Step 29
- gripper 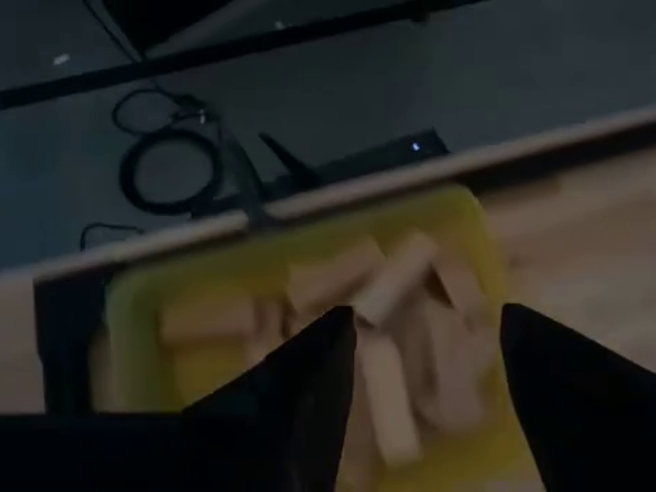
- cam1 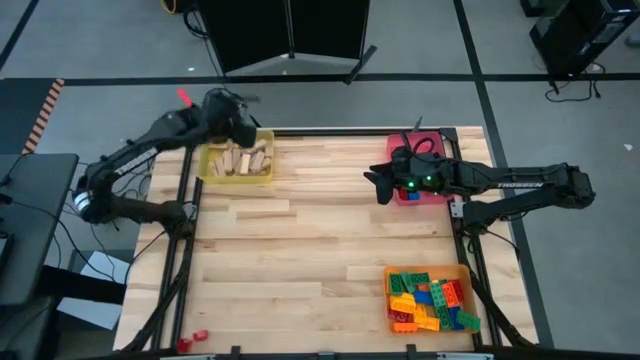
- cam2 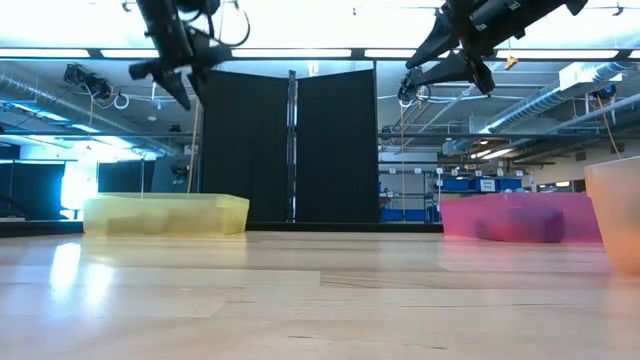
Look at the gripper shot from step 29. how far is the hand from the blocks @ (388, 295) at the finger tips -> Distance from the fingertips to the blocks @ (388, 295): 20.4 cm.
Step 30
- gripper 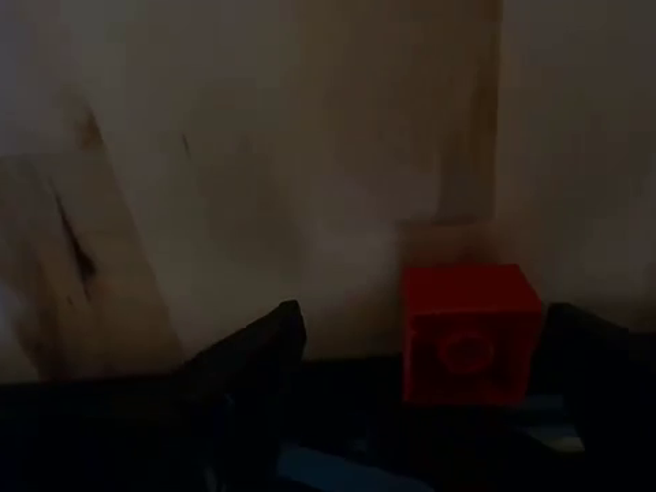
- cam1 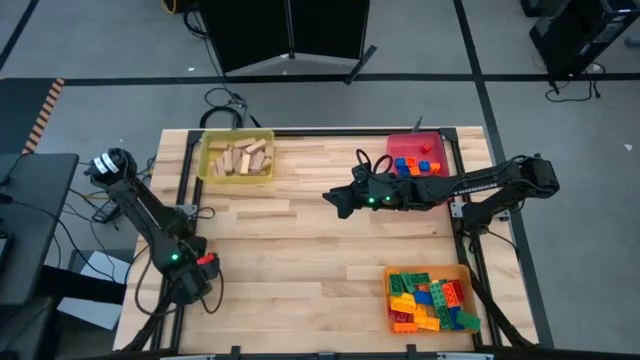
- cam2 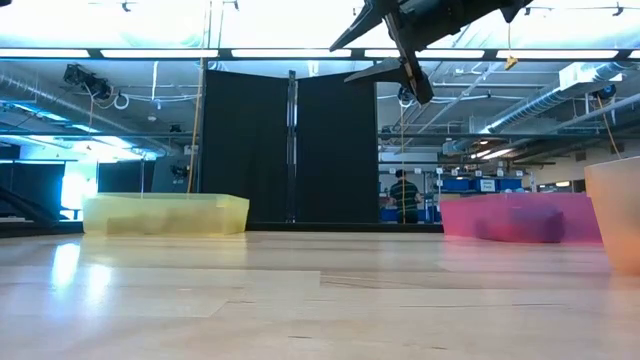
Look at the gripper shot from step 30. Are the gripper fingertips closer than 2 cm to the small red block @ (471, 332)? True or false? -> True
